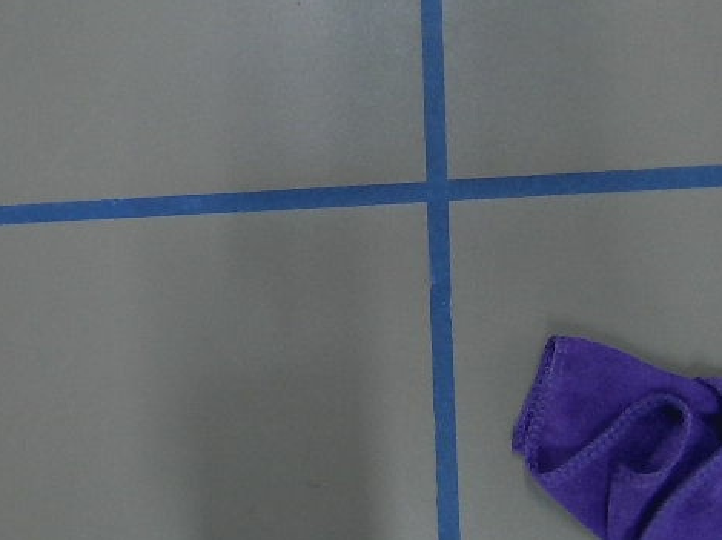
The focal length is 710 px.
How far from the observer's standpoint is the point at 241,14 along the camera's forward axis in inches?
14.08

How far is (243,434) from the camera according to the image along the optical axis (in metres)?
0.342

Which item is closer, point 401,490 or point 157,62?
point 401,490

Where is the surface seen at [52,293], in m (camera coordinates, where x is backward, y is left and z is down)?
(-0.354, 0.158, 0.012)

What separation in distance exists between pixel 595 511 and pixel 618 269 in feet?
0.361

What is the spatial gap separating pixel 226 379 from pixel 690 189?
234 mm

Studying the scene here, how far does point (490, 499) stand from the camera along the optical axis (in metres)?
0.333

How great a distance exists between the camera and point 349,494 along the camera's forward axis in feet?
1.102

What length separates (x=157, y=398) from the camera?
1.136 ft

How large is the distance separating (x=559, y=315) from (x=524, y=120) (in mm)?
93

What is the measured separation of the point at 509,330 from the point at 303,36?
0.576ft

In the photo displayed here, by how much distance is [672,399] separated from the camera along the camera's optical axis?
31.5 cm

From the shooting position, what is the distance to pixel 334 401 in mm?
340

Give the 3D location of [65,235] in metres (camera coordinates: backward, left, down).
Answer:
(-0.356, 0.152, -0.018)

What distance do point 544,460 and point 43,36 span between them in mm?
328

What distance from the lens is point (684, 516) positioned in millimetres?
318

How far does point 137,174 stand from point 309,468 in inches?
6.71

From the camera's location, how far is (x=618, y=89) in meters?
0.341

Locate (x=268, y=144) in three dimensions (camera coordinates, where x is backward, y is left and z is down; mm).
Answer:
(-352, 46, -62)
